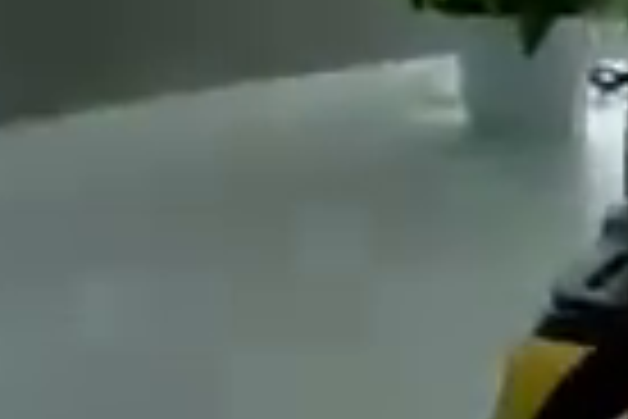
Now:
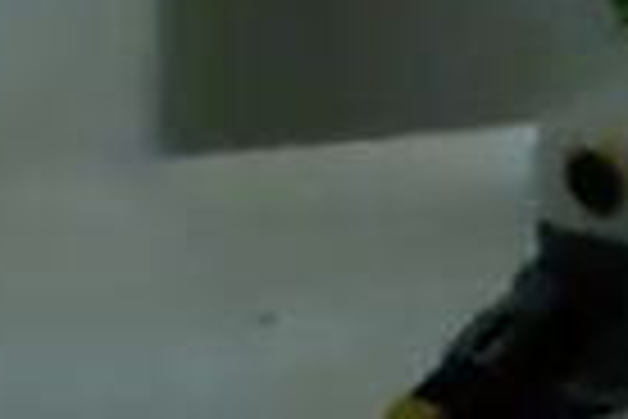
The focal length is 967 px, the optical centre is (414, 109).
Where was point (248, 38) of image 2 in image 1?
[14, 2]
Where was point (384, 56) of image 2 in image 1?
[149, 13]
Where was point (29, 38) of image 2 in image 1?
out of view
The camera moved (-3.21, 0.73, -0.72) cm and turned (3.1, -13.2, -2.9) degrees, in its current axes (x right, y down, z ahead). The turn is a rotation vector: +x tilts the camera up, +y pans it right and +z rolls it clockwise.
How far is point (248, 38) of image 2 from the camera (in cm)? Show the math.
In image 1: (14, 2)
Lens distortion: too large to triangulate
Estimated depth: about 410.0 cm
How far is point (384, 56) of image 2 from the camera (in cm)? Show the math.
In image 1: (149, 13)
Lens distortion: too large to triangulate
Estimated depth: about 357.8 cm
